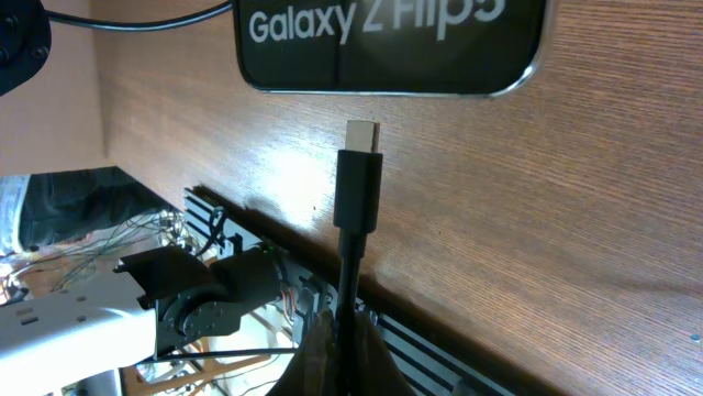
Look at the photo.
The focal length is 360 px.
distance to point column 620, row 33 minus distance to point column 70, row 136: -0.518 metres
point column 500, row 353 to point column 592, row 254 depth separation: 0.053 metres
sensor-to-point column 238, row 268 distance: 0.354 metres
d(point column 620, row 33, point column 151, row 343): 0.375 metres
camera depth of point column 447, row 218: 0.285 metres
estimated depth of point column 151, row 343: 0.273 metres
